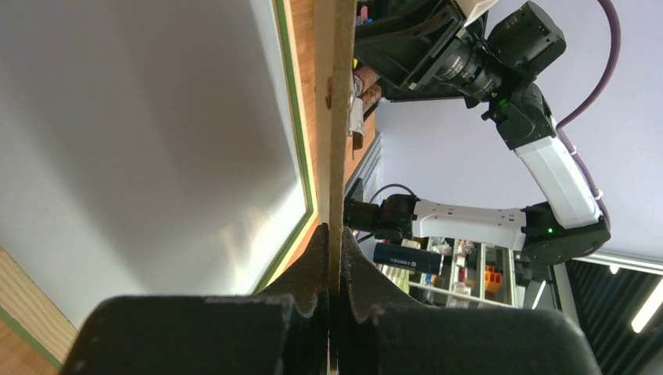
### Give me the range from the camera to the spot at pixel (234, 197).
It's about 13.6 in away.

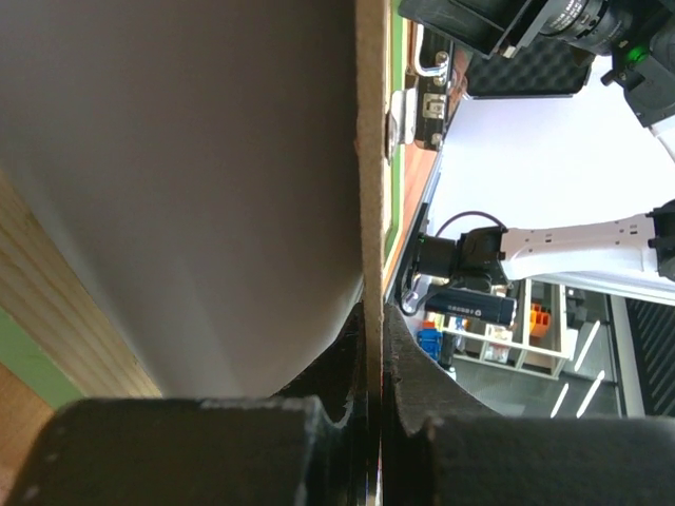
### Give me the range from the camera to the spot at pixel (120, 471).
It's about 1.3 in away.

